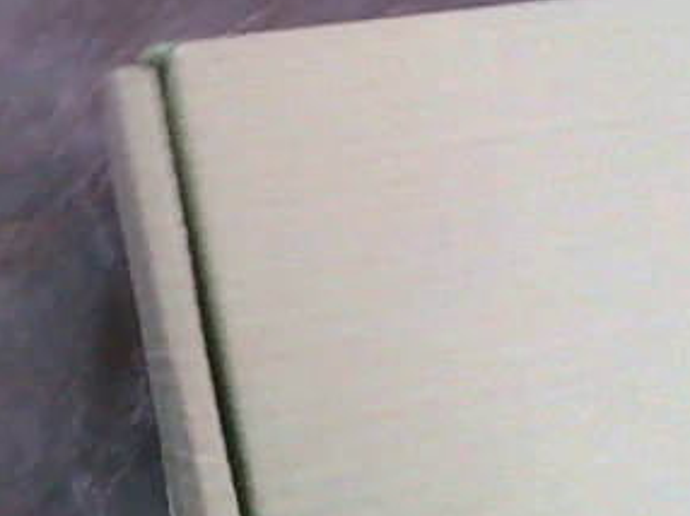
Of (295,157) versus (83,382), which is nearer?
(295,157)

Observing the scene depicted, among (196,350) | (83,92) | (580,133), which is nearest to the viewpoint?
(196,350)

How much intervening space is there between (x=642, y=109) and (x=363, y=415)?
0.066 meters

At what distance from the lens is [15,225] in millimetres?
156

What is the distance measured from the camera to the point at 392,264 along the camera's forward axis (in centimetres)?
13.7

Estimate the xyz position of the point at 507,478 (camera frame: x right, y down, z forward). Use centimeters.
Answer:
(2.2, 3.1, 13.9)

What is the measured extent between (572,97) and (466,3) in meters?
0.131

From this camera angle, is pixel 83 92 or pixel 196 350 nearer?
pixel 196 350

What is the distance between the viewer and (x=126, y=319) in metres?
0.170

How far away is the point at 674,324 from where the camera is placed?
0.500 feet

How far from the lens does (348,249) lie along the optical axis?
134 mm

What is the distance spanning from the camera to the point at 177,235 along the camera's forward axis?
12.6cm

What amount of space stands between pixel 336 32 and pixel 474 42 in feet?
0.071

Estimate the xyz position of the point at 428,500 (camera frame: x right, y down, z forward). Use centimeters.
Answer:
(1.1, 3.3, 13.4)

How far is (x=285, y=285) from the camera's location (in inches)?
5.12

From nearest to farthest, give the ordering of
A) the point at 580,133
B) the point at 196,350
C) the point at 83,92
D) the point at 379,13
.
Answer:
the point at 196,350 → the point at 580,133 → the point at 83,92 → the point at 379,13

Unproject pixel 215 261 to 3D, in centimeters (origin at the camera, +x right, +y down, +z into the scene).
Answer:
(-1.7, 0.0, 12.7)

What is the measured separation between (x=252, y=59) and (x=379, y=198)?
0.027 m

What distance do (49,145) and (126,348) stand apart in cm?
3.9

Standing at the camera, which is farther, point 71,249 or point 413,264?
point 71,249

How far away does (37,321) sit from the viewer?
0.512 ft

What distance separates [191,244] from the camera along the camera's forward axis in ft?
0.420

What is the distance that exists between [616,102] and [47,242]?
9.5 centimetres
